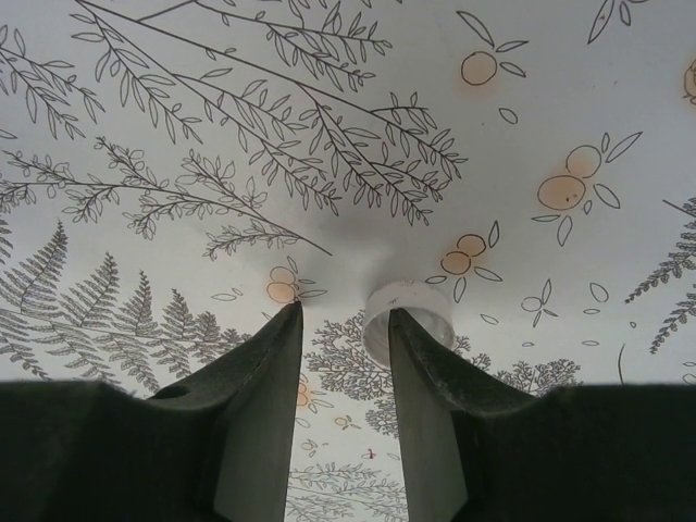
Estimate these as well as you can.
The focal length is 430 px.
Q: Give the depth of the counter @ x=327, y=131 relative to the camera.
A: 11.8cm
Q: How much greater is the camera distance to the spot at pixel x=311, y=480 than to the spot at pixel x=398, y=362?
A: 11.0cm
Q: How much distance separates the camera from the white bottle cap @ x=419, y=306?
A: 14.4cm
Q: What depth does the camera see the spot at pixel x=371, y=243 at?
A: 13.7cm
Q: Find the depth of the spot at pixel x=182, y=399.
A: 6.8cm
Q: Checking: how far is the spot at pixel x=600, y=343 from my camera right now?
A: 15.2cm
